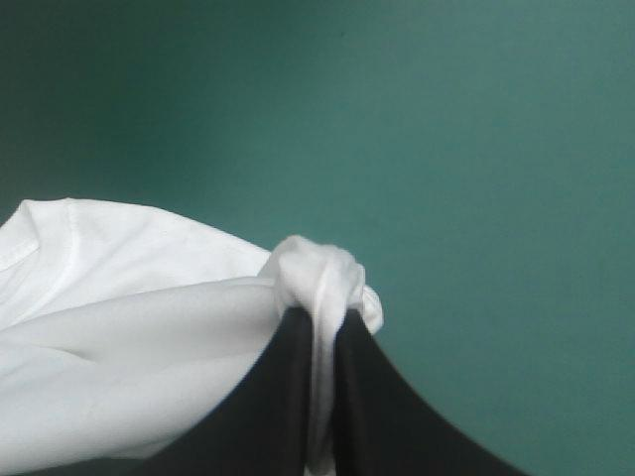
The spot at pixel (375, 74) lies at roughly 36 centimetres from the camera.
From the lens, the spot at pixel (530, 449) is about 26 centimetres away.
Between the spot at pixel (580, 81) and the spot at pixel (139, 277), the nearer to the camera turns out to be the spot at pixel (139, 277).
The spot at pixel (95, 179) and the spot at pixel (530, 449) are 31 centimetres apart.
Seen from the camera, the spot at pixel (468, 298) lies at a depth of 29 centimetres.
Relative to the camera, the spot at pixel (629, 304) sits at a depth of 29 centimetres.
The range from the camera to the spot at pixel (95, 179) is 33 centimetres.
